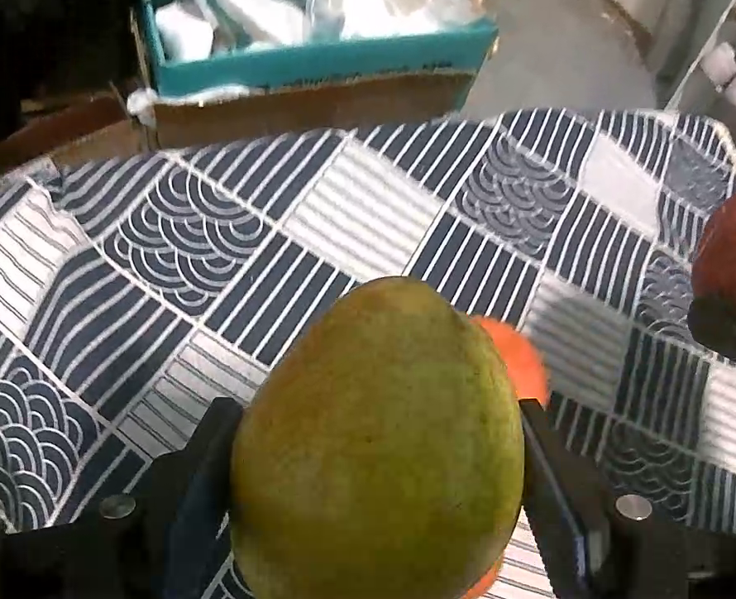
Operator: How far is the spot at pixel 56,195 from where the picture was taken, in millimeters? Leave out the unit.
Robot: 241
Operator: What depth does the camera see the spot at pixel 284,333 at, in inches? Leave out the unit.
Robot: 10.0
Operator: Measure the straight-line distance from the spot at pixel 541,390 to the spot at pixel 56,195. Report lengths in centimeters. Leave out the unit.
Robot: 27.1
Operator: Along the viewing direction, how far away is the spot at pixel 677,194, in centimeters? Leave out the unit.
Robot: 36.5
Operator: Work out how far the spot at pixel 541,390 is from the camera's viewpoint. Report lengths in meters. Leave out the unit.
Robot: 0.217
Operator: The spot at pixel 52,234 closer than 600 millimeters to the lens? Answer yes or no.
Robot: Yes
